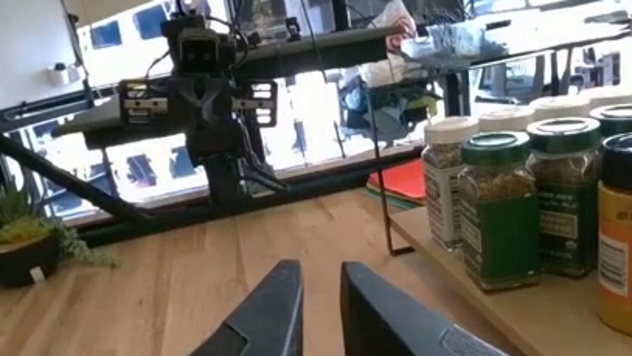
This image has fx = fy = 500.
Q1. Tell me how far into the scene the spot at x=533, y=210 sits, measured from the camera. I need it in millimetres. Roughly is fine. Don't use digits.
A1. Three hundred seventy-six millimetres.

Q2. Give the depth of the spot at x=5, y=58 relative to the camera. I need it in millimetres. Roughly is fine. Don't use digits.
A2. Two thousand four hundred eleven millimetres.

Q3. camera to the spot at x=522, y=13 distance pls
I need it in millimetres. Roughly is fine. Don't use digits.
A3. Two thousand six hundred seventy-eight millimetres.

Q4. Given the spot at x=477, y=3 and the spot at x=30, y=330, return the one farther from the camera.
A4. The spot at x=477, y=3.

